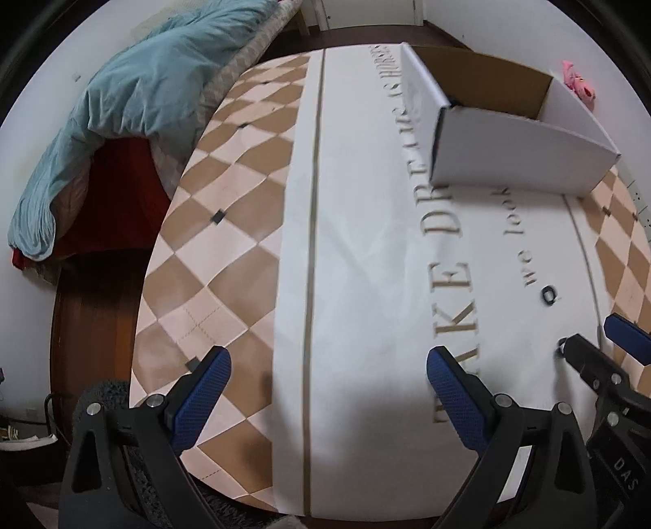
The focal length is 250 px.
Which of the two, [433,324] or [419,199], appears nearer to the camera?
[433,324]

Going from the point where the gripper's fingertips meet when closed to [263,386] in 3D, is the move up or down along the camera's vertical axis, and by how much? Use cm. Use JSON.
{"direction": "down", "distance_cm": 3.2}

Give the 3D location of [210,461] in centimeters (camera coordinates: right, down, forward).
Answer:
(-8.2, 12.9, 12.5)

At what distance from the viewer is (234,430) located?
5.18 inches

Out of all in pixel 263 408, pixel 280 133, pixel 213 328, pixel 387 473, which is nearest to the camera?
pixel 387 473

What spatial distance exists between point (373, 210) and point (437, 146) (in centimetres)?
6.2

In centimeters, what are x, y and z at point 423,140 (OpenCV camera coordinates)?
(6.9, -9.8, 15.1)

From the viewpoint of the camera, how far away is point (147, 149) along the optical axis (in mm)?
283

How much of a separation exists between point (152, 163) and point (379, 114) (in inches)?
14.14

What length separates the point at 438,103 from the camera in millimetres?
102

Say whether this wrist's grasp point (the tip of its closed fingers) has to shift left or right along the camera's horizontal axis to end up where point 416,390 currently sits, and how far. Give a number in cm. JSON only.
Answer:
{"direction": "right", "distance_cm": 5.0}

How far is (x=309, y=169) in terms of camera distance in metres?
0.19

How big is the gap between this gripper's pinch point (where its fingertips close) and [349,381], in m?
0.03

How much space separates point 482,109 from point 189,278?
22.8cm

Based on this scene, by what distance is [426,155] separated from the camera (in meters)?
0.15

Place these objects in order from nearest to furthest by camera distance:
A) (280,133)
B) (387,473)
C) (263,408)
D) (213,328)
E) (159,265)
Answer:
(387,473)
(263,408)
(213,328)
(159,265)
(280,133)

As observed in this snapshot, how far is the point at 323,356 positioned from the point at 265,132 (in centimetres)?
21.6

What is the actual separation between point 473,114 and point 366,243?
0.346ft

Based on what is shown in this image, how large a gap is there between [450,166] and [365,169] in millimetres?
65

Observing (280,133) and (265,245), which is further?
(280,133)

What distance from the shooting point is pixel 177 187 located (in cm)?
21.8

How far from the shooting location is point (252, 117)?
0.768 feet

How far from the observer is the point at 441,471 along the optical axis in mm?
102

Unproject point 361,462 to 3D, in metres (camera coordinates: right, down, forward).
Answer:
(0.020, 0.107, 0.114)

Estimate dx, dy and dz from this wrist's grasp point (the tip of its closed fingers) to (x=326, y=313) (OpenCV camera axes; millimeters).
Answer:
(0, -13, 16)

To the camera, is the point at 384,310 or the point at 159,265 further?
the point at 159,265

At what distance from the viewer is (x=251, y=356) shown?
0.15 metres
